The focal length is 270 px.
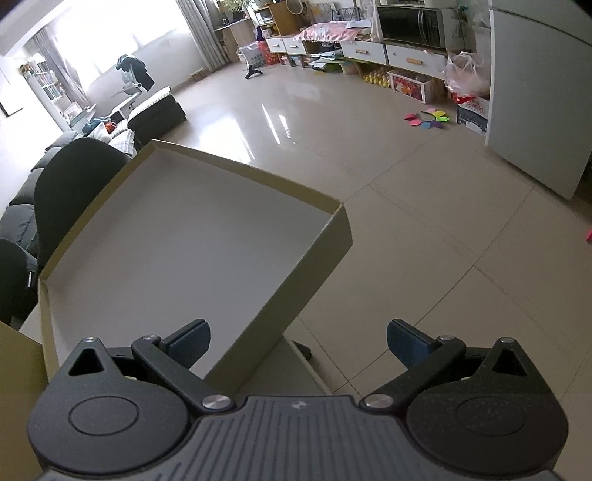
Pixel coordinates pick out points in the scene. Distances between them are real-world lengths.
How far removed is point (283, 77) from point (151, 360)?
2877 mm

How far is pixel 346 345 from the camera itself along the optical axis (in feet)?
2.78

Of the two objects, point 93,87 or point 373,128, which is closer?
point 373,128

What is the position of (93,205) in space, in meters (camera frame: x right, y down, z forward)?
(-0.252, -0.062, 0.270)

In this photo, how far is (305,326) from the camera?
92.3 cm

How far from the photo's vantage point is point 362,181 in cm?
122.5

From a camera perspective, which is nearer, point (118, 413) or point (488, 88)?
point (118, 413)

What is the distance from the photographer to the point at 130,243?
0.753ft

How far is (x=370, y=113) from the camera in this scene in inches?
60.28

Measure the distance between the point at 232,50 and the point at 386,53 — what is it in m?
2.91

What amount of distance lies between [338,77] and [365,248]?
1.76 meters

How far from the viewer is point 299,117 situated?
1.73m

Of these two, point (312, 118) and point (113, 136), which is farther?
point (113, 136)

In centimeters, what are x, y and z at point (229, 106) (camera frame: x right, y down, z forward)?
(-64.0, -139.0, 226.2)

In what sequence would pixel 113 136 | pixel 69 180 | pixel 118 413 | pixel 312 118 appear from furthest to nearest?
pixel 113 136
pixel 312 118
pixel 69 180
pixel 118 413

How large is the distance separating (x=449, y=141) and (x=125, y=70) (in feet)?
12.47

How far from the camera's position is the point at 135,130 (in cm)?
219.1

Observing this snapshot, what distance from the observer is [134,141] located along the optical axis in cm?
210.7

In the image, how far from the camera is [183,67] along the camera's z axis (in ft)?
10.70

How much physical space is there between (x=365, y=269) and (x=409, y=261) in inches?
6.41

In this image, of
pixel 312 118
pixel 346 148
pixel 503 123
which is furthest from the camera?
pixel 312 118

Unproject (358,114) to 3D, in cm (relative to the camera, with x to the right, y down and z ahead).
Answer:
(37.3, -88.6, 155.9)

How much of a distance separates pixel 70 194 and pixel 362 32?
6.471ft
